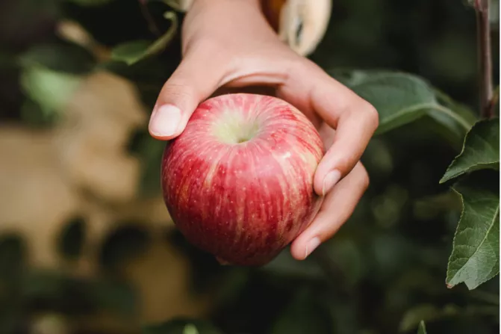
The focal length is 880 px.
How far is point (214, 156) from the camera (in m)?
0.388
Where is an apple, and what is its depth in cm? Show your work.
Position in the image: (242, 177)
Endpoints: (219, 261), (266, 96)
Span in pixels = sqrt((266 - 219)**2 + (261 - 96)**2) = 172 px
Real span ~ 7.6 cm
Distance = focal length * real span / span in pixels = 880 * 7.6 / 172 = 38.9 cm
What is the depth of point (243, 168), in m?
0.385
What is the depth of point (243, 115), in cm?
41.5
